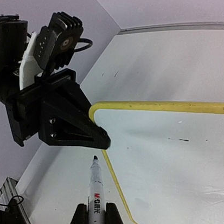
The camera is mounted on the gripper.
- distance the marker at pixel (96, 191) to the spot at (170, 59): 43.5 cm
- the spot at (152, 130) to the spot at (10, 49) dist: 19.3 cm
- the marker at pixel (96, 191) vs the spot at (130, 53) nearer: the marker at pixel (96, 191)
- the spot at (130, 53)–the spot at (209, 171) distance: 51.1 cm
